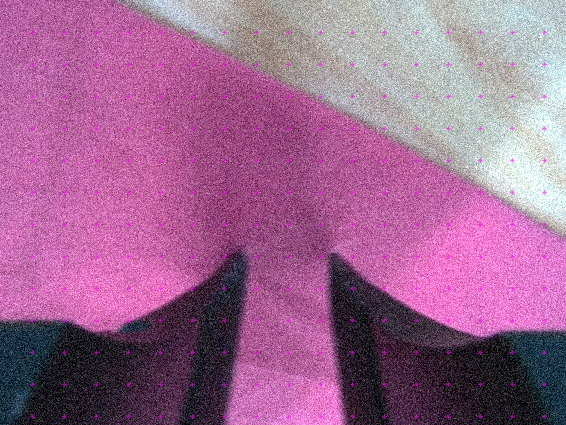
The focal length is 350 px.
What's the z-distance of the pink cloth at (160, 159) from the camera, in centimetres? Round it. 13 cm
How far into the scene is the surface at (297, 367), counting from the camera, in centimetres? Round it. 19 cm
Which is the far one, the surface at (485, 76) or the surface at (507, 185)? The surface at (507, 185)
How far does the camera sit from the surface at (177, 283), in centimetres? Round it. 15 cm
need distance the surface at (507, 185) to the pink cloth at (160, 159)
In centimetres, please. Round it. 15 cm
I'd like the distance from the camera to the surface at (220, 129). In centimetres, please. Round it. 13 cm
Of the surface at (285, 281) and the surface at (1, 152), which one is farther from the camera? The surface at (285, 281)
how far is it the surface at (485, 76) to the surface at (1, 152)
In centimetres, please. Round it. 18 cm
